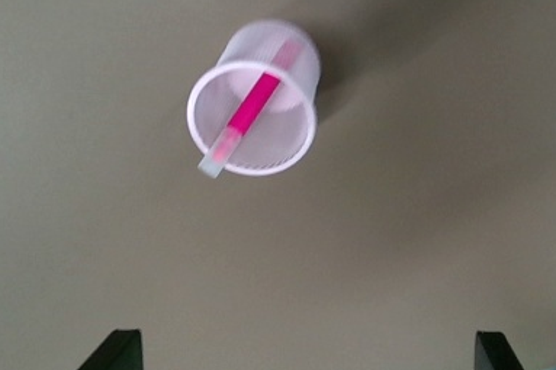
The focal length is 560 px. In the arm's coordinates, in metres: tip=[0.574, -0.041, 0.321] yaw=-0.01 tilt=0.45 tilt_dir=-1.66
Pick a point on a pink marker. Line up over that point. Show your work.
Pink marker: at (250, 109)
Where the gripper would land: (347, 2)
Gap right in the picture ≈ -0.066 m
Gap up in the picture ≈ -0.053 m
Picture right, in the arm's axes = (cos(yaw), sin(yaw)) = (cos(-0.01), sin(-0.01)) = (1.000, -0.010)
Picture up, in the arm's axes = (-sin(yaw), cos(yaw)) = (0.010, 1.000)
Move = gap right · picture right + gap up · picture up = -0.066 · (1.000, -0.010) + (-0.053) · (0.010, 1.000) = (-0.067, -0.052) m
New position = tip + move = (0.574, -0.041) + (-0.067, -0.052) = (0.507, -0.093) m
Distance to move = √((-0.067)² + (-0.052)²) = 0.085 m
Already lined up (within 0.02 m)? 0.085 ≥ 0.02, so no
